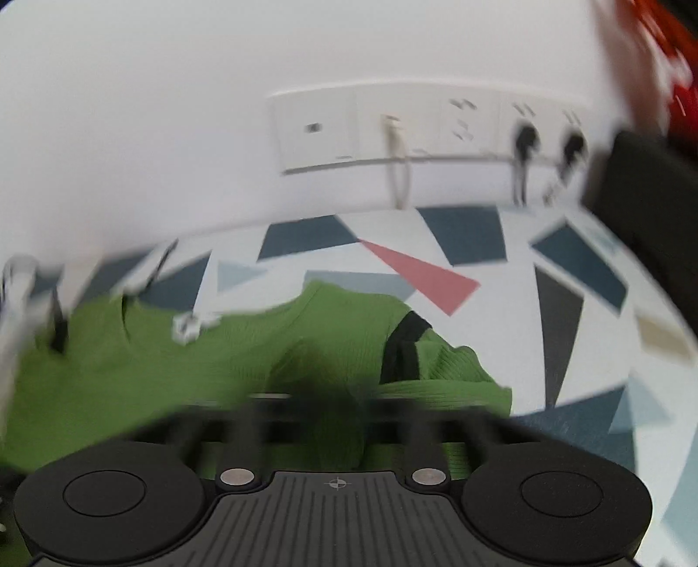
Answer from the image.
How far off is the worktop seen at (x=515, y=271) from whoever took this picture (cm)? A rough figure will do. Answer: 28 centimeters
please estimate depth for the small white tag seen at (x=190, y=327)
In cm, please. A rough figure will do. Answer: 26 centimeters
Guess how far the point at (x=449, y=429) is from the lens. In cm, please. A rough figure will do. Answer: 8 centimeters
Identify whichever of the point at (x=465, y=215) and the point at (x=409, y=436) lies farther from the camera. Answer: The point at (x=465, y=215)
If you measured from the camera, how much farther would the point at (x=73, y=183) be than the point at (x=63, y=392) (cm)? A rough figure will do. Answer: 11 centimeters
how far away is the point at (x=190, y=283) from the camera in this shot
In cm, please. A rough figure will do. Answer: 32 centimeters
How far away from the viewer does the point at (x=438, y=113) sit (cm)? A rough figure will do. Answer: 30 centimeters
